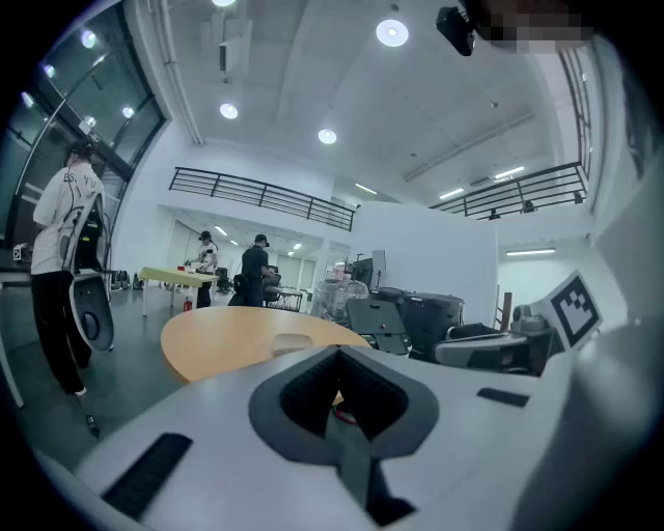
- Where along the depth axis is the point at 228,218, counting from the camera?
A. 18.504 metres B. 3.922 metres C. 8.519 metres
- B.
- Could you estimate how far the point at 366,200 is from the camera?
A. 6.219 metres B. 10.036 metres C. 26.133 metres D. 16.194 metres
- A.
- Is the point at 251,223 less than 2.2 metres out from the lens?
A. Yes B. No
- B.
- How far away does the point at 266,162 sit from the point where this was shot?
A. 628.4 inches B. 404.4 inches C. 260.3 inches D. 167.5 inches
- D.
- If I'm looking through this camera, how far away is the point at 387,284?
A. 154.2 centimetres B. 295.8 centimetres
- B.
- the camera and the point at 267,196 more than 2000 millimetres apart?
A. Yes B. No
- A.
